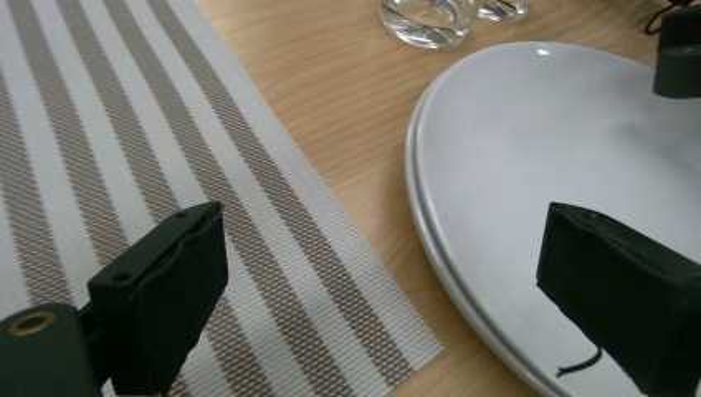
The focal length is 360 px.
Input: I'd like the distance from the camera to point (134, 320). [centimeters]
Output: 6.0 cm, roughly.
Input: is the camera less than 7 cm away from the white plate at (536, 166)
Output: no
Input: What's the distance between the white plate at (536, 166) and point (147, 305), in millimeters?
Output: I'd say 181 mm.
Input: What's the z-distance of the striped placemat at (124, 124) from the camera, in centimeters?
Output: About 16.9 cm from the camera.
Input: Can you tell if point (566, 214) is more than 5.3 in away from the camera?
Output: no
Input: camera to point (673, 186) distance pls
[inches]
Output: Depth: 7.4 in.
